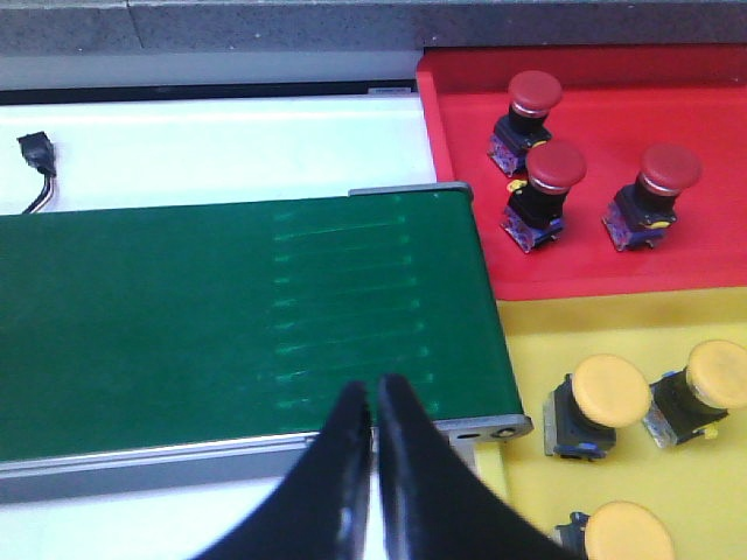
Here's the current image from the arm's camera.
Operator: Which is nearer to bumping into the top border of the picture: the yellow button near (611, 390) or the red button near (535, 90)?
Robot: the red button
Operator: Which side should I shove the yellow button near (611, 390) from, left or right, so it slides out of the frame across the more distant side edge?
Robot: right
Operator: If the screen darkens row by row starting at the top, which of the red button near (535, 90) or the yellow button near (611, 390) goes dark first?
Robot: the red button
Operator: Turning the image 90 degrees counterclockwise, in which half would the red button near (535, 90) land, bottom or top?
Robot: top
